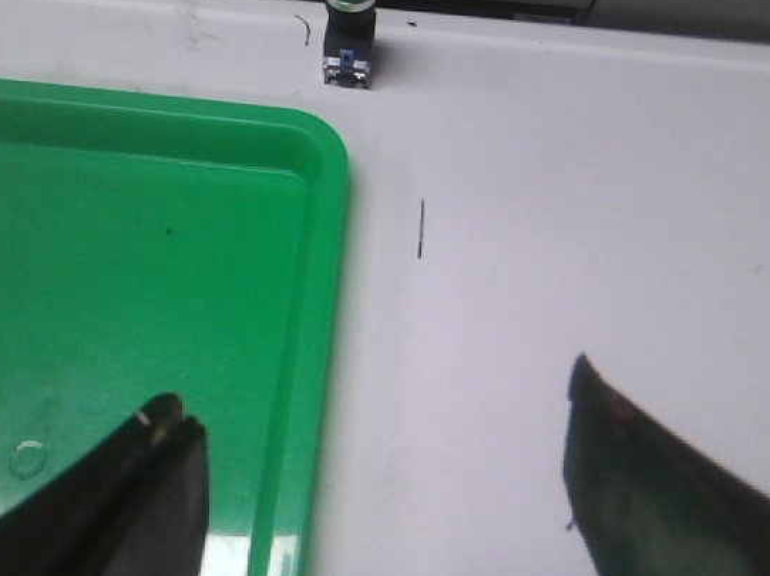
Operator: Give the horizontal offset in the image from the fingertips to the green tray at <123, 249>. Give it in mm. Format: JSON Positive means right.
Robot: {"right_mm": -135}
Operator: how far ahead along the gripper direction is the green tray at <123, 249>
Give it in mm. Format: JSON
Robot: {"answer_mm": 252}
